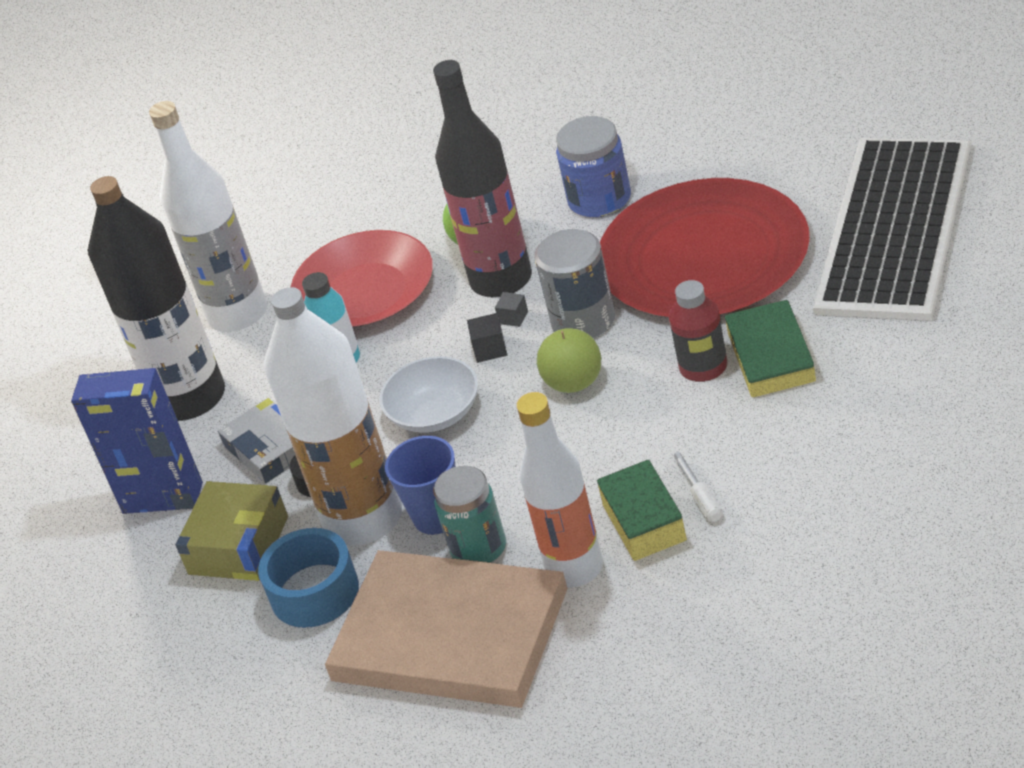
The true width of the bottle seen at [152, 301] is 0.09 meters.
The 3D distance between the bottle seen at [152, 301] and the screwdriver seen at [700, 492] comes to 0.63 meters.
